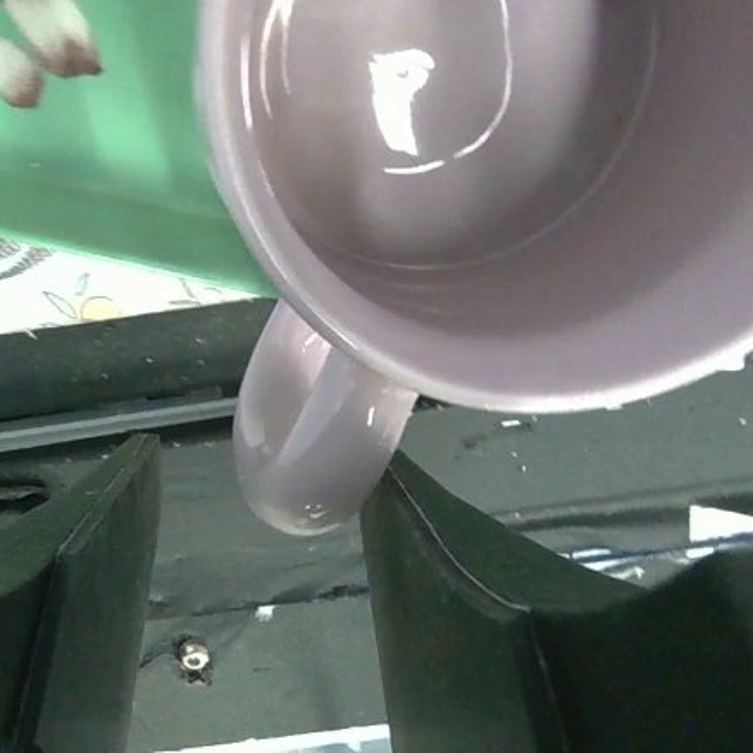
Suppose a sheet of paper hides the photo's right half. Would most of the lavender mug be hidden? yes
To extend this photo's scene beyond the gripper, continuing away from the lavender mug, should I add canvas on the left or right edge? left
